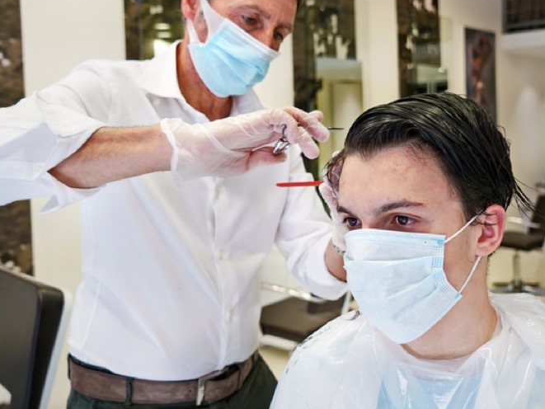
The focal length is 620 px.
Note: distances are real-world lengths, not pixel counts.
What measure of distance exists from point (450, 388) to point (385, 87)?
449cm

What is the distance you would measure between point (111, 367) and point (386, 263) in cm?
60

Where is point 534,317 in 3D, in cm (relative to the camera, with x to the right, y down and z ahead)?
(52, 22, 123)

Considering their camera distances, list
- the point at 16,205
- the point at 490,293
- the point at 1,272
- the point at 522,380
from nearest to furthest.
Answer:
the point at 522,380 < the point at 490,293 < the point at 1,272 < the point at 16,205

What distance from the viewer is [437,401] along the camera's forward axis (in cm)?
112

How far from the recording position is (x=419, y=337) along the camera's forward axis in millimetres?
1202

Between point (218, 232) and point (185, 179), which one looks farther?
point (218, 232)

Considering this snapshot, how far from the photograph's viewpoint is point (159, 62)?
1434mm

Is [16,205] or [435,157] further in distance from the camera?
[16,205]

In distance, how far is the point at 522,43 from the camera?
7.15 m

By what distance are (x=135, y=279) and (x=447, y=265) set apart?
0.63 meters

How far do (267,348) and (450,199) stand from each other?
3.05 metres

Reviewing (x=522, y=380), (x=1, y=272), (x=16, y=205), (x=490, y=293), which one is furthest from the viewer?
(x=16, y=205)

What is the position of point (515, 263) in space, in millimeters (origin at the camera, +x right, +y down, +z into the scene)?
(2041, 493, 5179)

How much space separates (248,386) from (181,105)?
0.65 metres

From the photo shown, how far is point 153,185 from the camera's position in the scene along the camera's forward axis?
1332 millimetres

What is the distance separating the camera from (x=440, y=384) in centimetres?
113

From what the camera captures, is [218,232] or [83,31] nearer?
[218,232]

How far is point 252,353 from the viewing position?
1.47 metres

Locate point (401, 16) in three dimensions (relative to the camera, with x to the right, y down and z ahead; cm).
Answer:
(119, -174, 560)

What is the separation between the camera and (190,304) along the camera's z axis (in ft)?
4.36

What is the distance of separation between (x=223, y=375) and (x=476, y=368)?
54 cm

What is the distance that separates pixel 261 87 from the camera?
13.8 feet
